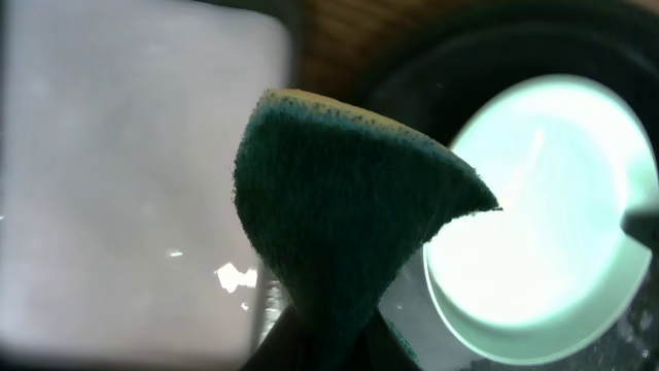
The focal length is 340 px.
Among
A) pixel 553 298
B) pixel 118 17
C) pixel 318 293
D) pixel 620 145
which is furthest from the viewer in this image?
pixel 553 298

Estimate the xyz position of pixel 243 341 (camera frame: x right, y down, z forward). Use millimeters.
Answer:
(-64, 112, 240)

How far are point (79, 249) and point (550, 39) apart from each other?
13.82 inches

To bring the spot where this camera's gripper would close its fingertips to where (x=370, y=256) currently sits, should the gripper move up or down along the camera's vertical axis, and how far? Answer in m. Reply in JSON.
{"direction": "up", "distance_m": 0.020}

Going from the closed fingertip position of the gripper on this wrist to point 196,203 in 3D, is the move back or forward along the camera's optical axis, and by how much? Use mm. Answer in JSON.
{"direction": "forward", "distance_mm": 130}

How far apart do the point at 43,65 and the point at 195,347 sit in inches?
8.24

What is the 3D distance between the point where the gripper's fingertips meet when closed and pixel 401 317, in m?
0.175

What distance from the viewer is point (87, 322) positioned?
22.8cm

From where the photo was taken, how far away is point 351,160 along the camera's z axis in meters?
0.065

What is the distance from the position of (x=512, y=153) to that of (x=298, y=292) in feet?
0.726

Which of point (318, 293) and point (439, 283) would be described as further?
point (439, 283)

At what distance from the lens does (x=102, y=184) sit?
218 millimetres

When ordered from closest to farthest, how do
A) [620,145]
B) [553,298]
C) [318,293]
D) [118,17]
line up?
[318,293] → [118,17] → [620,145] → [553,298]

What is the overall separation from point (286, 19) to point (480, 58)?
13.3 cm

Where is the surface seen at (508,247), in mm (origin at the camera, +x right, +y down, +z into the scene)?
(131, 46, 249)

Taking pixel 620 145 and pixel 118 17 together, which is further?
pixel 620 145

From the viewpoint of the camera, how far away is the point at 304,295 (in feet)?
0.224

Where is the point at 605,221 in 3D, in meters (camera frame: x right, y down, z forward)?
(0.207, 0.026, 0.250)

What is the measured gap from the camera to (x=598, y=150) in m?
0.238

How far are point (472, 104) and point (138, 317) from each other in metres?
0.276

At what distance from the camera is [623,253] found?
0.836 feet

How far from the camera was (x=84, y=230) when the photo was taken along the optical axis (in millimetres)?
220

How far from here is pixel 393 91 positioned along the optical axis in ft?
0.740

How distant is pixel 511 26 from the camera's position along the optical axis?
223mm

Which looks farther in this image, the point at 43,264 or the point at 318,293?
the point at 43,264

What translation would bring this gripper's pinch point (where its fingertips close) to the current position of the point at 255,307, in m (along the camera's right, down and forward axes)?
(-0.054, 0.053, 0.142)

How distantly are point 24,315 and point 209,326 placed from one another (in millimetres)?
121
